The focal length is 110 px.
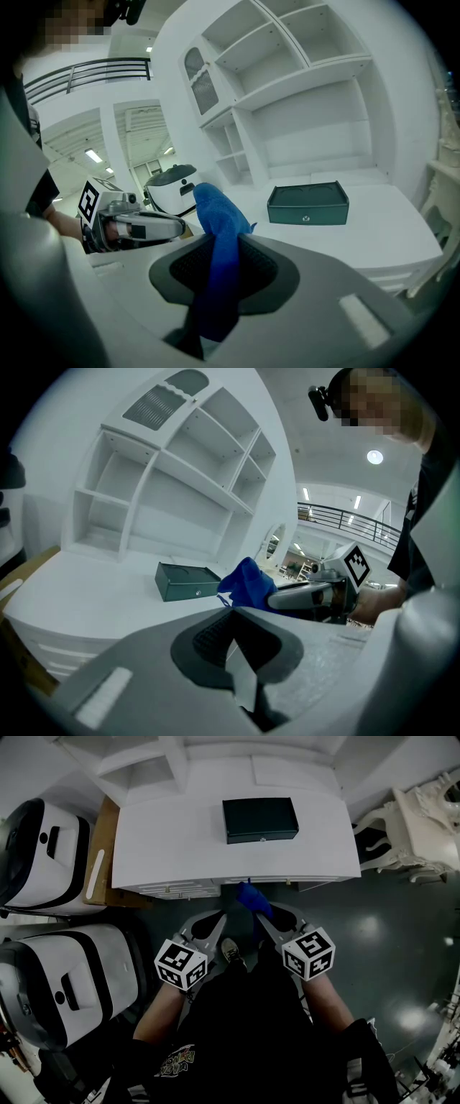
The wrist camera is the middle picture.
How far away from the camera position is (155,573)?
428 millimetres

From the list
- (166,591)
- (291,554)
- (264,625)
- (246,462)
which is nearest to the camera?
(264,625)

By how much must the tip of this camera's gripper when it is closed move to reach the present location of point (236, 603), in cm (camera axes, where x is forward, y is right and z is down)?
(5.3, -0.1, 2.7)

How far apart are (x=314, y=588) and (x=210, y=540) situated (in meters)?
0.862

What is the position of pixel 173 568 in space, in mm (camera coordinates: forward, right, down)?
(413, -238, 63)

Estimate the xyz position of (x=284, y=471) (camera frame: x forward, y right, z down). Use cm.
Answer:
(128.5, 77.9, -121.0)

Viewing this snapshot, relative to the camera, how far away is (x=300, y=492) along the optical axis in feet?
13.445

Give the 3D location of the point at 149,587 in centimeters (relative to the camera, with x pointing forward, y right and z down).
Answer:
(32.3, -29.3, 12.4)

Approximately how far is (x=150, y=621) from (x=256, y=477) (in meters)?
1.037

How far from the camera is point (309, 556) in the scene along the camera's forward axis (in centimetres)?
414.8

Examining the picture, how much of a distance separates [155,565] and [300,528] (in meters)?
4.374

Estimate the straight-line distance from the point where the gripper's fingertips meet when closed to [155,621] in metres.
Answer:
0.260

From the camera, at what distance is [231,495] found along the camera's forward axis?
602mm

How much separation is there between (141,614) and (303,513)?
5247mm

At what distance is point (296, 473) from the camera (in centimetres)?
343.6

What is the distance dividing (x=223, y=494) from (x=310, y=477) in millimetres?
4943

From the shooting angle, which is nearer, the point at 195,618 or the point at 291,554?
the point at 195,618

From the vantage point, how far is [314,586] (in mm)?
136

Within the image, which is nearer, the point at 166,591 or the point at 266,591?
the point at 266,591

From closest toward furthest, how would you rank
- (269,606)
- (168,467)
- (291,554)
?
(269,606) < (168,467) < (291,554)

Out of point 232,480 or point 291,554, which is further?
point 291,554

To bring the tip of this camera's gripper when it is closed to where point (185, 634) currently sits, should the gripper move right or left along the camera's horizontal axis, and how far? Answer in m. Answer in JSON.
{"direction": "left", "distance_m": 0.037}

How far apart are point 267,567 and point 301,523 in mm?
3066

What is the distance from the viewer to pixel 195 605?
354 mm

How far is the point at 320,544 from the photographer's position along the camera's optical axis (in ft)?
11.450

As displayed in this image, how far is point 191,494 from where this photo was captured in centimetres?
68.5

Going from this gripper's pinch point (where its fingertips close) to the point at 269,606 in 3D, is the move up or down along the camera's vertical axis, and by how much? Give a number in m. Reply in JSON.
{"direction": "down", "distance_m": 0.030}
